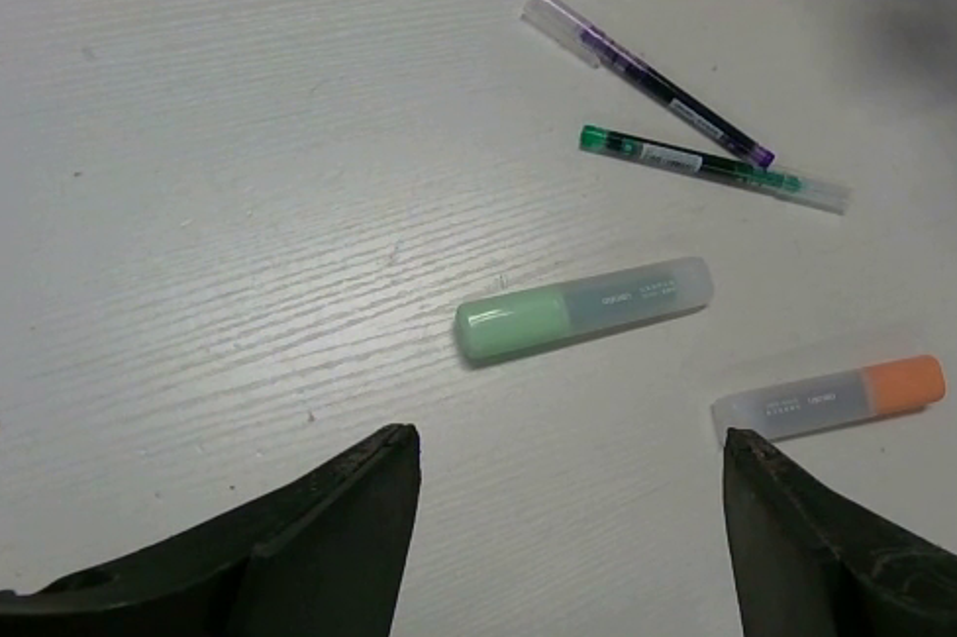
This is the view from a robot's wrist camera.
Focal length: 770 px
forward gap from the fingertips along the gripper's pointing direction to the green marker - 14.4 cm
